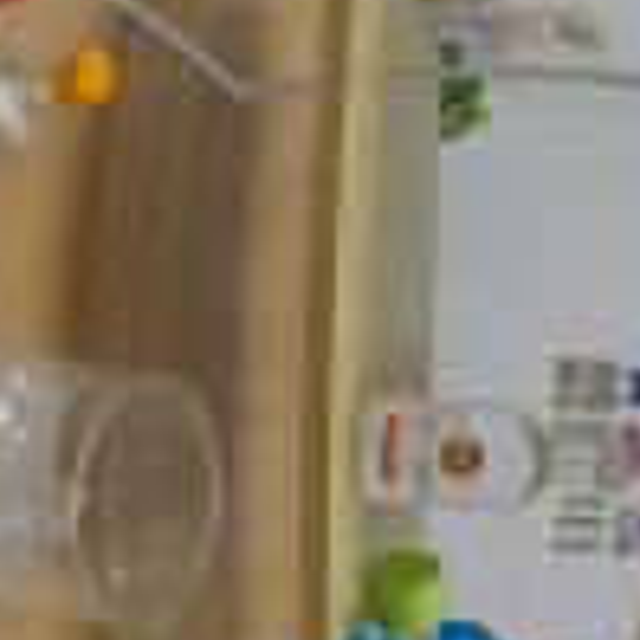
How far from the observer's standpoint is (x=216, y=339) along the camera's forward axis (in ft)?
1.358

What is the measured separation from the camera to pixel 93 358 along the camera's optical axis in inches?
11.39

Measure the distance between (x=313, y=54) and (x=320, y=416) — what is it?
50.9 cm

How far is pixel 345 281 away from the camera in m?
0.184

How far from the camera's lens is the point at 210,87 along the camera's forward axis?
38.6 cm

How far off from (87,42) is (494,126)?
1949 millimetres

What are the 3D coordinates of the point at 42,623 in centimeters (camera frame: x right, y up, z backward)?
(-14.7, -14.4, -23.1)

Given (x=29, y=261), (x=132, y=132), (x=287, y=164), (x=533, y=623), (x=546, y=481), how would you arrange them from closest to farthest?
(x=546, y=481), (x=29, y=261), (x=132, y=132), (x=287, y=164), (x=533, y=623)

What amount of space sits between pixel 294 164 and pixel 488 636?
1.505 feet

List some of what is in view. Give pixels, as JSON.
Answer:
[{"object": "ice-filled glass", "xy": [54, 481]}]

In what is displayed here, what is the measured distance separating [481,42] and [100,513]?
156.8 centimetres

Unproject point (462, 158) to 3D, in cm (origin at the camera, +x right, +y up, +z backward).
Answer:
(50.4, 61.3, -199.1)

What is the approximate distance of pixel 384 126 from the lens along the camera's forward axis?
0.230 m

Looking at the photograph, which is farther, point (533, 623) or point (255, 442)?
point (533, 623)

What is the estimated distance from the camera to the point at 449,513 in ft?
6.273

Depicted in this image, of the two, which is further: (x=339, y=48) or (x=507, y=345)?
(x=507, y=345)

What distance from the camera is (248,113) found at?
446mm

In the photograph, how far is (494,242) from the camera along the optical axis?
1931 mm
